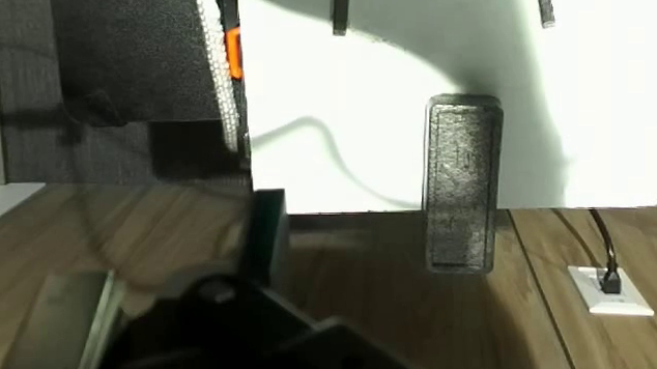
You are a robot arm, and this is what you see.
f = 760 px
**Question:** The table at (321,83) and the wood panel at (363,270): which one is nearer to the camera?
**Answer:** table

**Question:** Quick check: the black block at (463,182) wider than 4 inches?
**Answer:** no

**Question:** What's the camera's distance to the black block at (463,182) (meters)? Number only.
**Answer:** 0.559

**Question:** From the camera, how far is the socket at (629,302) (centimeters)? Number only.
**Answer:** 108.2

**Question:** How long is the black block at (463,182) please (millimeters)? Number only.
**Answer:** 132

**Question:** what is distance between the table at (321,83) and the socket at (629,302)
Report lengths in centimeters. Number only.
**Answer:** 72.6

